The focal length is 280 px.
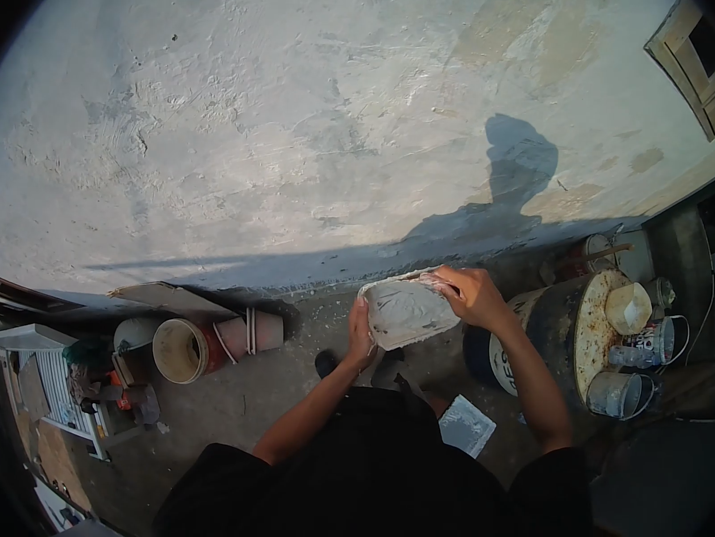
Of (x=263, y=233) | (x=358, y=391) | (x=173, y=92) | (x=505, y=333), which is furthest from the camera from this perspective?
(x=263, y=233)

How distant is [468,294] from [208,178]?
444 mm

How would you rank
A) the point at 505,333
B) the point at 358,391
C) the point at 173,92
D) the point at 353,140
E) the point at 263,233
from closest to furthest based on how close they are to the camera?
the point at 173,92 < the point at 505,333 < the point at 353,140 < the point at 358,391 < the point at 263,233

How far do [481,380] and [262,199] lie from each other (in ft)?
5.173

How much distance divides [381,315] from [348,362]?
0.344ft

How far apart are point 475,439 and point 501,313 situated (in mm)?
952

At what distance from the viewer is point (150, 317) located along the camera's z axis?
1.228 metres

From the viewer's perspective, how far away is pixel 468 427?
951mm

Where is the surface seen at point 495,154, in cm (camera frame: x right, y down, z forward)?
(27.3, -22.8, 46.4)

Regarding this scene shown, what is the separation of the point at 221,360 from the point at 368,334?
1.248 meters

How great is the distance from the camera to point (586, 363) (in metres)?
0.627

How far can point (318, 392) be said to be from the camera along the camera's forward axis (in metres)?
0.404

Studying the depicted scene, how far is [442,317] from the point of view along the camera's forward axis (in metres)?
0.500

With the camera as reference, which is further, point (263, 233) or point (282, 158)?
point (263, 233)

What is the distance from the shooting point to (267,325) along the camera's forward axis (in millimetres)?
1301

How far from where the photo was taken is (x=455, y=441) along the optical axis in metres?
0.950

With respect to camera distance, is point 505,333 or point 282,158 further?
point 282,158

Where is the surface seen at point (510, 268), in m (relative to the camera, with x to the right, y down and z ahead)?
(1.016, 0.002, 1.621)

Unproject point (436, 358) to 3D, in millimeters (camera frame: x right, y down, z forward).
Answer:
(455, 527, 1490)

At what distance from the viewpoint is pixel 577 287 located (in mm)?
753

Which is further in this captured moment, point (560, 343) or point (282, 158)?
point (560, 343)

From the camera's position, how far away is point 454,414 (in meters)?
0.963

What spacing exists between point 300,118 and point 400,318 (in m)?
0.367
